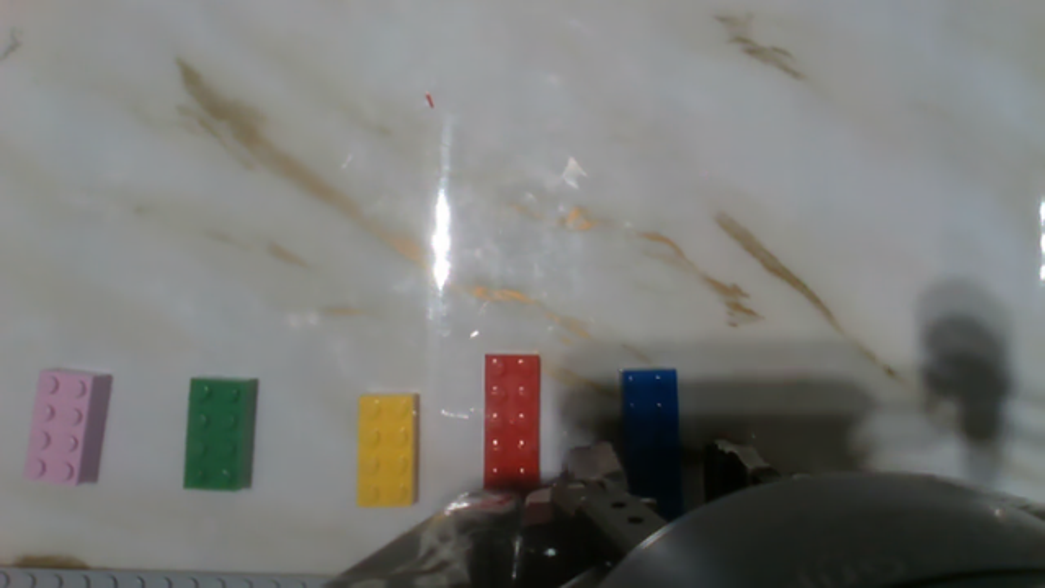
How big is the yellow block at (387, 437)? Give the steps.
Physical size ~ 3.2 cm
Edge pixels: (387, 394), (387, 505)
Size in the image = 505 - 394 = 111 px
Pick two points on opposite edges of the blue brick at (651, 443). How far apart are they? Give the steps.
Physical size ~ 1.6 cm
Edge pixels: (625, 445), (680, 442)
Size in the image = sqrt((680 - 625)**2 + (445 - 442)**2) = 55 px
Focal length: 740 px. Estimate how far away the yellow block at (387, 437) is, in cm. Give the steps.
Depth = focal length * physical size / size in the image = 740 * 3.2 / 111 = 21.3 cm
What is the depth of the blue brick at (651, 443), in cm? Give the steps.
Depth = focal length * physical size / size in the image = 740 * 1.6 / 55 = 21.5 cm
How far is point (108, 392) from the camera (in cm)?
22.2
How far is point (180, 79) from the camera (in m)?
0.226
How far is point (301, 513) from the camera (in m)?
0.222
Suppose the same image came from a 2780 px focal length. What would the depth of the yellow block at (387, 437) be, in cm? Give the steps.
Depth = focal length * physical size / size in the image = 2780 * 3.2 / 111 = 80.1 cm
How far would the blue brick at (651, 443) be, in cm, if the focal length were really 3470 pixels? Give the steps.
Depth = focal length * physical size / size in the image = 3470 * 1.6 / 55 = 100.9 cm
